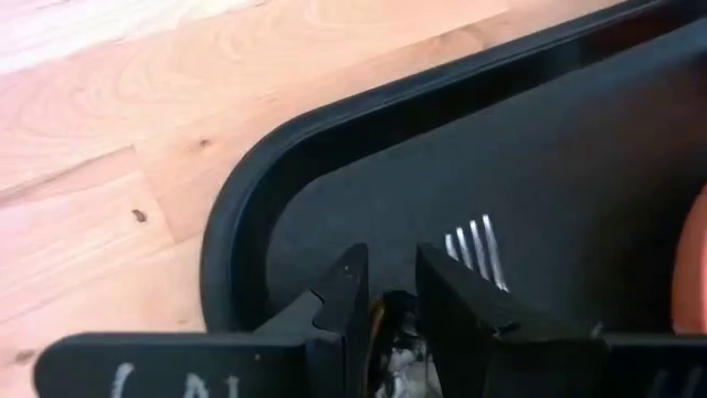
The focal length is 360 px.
The fork located at (479, 249) sideways from the fingers: how far? Round it. Tell me briefly.

Close to 2 in to the right.

How much more forward travel do the fingers need to be level with the fork located at (479, 249)? Round it. Answer in a sentence.

The fork located at (479, 249) is 2 in ahead.

